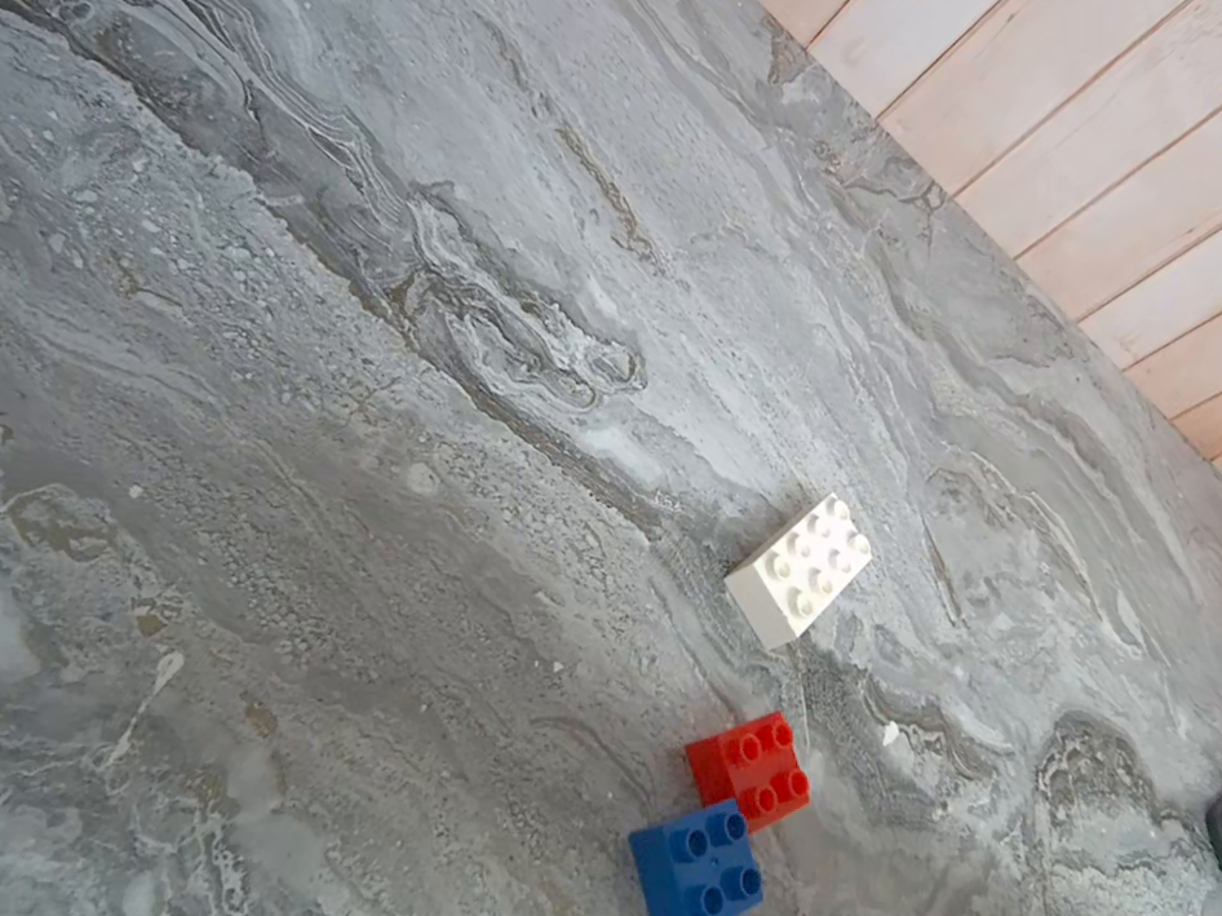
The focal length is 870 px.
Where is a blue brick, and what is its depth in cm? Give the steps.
Pixel: (700, 876)
Edges: (644, 887), (752, 857)
Span in pixels = sqrt((752 - 644)**2 + (887 - 857)**2) = 112 px
True span ~ 3.5 cm
Distance from the camera = focal length * true span / span in pixels = 870 * 3.5 / 112 = 27.2 cm
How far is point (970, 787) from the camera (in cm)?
38.2
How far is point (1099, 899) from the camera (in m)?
0.413
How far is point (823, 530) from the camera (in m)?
0.346
